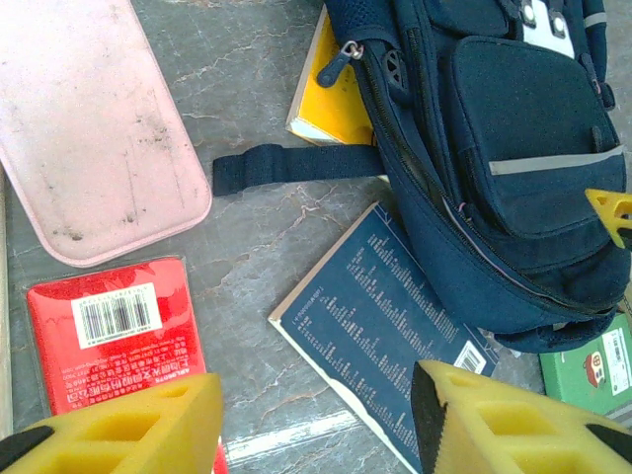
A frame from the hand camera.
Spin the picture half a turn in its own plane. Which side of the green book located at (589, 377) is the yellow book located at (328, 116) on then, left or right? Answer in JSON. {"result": "right"}
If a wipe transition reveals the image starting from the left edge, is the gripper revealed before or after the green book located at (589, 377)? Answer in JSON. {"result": "before"}
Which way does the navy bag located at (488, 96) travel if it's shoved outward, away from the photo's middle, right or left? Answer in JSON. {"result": "right"}
